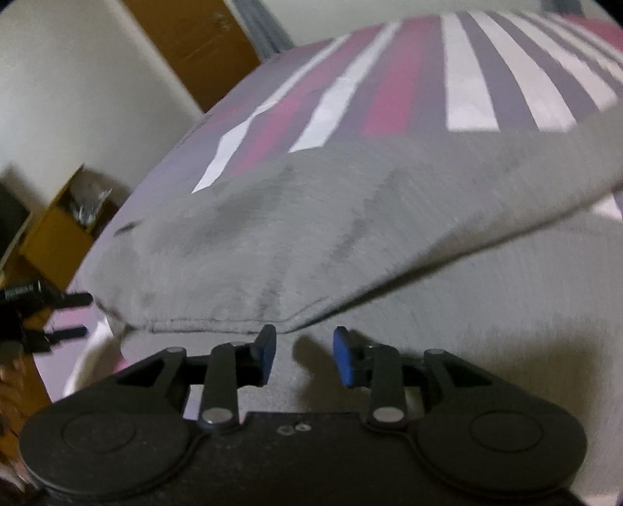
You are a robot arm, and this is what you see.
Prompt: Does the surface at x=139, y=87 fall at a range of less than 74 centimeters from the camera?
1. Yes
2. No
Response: 2

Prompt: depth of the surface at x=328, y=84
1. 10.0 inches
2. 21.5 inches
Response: 2

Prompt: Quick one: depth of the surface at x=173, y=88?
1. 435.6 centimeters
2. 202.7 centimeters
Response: 2

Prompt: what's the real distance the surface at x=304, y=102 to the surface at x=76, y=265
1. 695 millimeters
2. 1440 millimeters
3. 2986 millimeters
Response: 2

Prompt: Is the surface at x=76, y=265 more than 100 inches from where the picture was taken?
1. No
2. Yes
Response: 1

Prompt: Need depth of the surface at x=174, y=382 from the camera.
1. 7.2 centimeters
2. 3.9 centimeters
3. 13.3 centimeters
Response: 1

